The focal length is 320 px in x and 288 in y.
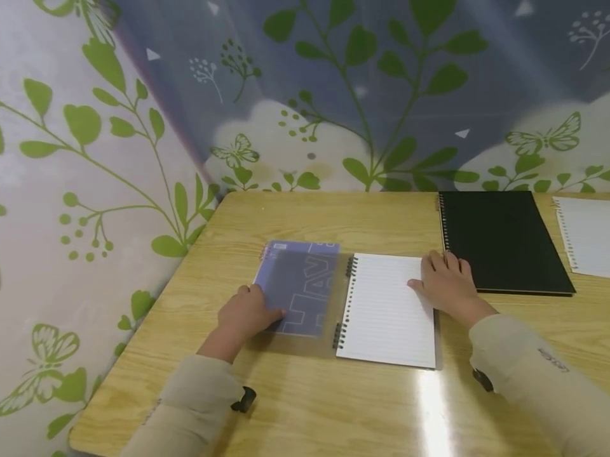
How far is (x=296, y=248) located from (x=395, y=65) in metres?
0.39

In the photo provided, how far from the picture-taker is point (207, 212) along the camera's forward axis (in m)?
0.78

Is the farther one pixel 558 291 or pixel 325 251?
pixel 325 251

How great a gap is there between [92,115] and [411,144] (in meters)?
0.53

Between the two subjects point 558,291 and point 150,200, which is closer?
point 558,291

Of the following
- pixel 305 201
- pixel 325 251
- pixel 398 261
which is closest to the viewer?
pixel 398 261

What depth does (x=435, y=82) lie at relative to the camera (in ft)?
1.59

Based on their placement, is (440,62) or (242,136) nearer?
(440,62)

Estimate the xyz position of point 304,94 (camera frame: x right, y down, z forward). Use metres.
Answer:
(0.000, -0.266, 0.571)

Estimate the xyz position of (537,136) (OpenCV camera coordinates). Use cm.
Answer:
(39.7, -17.4, 51.0)

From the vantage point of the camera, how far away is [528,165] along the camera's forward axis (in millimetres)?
576

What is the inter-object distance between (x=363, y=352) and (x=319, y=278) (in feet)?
0.55

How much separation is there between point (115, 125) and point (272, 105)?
0.26 m

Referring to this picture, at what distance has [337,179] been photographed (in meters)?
0.73

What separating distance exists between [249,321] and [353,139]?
1.374ft

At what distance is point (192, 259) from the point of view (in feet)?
2.26

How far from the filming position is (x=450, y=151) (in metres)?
0.58

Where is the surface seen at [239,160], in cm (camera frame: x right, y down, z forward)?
(-14.8, -17.3, 75.3)

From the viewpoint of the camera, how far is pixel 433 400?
0.40 metres

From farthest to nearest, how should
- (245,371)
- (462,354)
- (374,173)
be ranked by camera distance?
(374,173) → (245,371) → (462,354)

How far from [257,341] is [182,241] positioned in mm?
293

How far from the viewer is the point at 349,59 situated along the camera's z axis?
504mm

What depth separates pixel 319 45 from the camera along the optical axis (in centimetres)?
49.5
